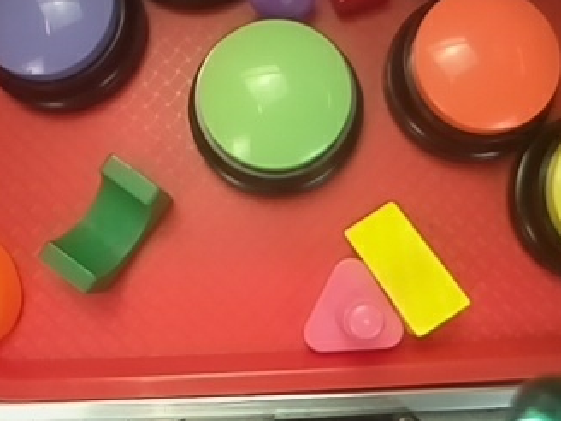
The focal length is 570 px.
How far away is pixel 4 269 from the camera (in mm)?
275

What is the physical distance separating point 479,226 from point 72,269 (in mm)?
200

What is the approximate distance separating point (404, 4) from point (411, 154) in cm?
8.1

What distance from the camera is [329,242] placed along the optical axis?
283 millimetres

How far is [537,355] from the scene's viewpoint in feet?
0.876

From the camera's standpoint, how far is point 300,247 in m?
0.283

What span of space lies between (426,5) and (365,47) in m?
0.037

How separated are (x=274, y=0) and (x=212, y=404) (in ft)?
0.649

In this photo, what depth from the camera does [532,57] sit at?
26.5cm

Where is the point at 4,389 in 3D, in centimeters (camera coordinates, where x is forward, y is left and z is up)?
(26.5, 13.4, -8.6)

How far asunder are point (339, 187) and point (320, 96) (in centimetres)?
4.9

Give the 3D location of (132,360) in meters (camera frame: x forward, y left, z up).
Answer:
(0.274, 0.073, -0.073)

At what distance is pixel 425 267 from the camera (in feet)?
0.863

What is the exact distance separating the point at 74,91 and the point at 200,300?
118 millimetres

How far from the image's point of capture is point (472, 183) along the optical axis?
289 millimetres

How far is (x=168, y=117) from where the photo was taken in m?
0.293

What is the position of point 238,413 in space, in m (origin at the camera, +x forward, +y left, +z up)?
(0.269, 0.021, -0.099)

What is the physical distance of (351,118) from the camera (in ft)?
0.879
